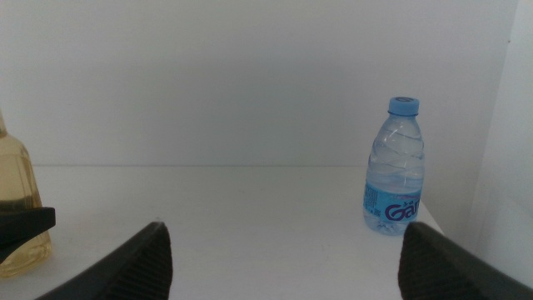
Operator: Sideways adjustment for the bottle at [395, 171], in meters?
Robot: 0.141 m right
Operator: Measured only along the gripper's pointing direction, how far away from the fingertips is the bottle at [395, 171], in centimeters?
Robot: ~30.2 cm
